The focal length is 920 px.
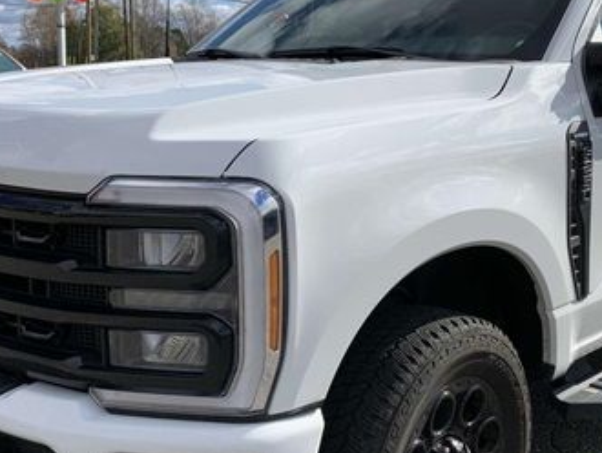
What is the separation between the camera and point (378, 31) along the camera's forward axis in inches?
129

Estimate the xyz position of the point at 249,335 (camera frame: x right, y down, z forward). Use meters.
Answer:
(-0.11, 0.22, 1.88)

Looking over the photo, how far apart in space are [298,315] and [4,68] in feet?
36.5

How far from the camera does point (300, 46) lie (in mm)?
3416

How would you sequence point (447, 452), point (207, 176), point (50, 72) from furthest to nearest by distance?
point (50, 72), point (447, 452), point (207, 176)

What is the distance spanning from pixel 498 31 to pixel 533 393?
1.24 meters

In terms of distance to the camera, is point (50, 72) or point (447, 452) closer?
point (447, 452)

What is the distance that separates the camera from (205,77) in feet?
8.97

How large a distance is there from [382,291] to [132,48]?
53.8 m

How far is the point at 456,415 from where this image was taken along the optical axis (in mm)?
2443

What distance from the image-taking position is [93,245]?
197 centimetres

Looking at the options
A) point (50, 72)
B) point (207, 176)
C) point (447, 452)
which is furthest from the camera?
point (50, 72)

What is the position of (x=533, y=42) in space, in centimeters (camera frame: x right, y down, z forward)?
(75, -59, 290)

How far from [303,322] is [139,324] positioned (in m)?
0.34

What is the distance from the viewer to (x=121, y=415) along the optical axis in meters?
1.96

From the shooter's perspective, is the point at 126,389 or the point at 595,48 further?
the point at 595,48

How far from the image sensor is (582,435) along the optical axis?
375 centimetres

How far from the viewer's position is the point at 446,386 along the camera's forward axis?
91.7 inches

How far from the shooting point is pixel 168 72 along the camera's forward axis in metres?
3.04

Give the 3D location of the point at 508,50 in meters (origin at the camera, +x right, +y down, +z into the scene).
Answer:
(0.67, -0.57, 2.92)

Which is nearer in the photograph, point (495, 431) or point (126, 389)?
point (126, 389)

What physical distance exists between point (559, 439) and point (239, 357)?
2260 millimetres

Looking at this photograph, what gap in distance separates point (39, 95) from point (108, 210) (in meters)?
0.65
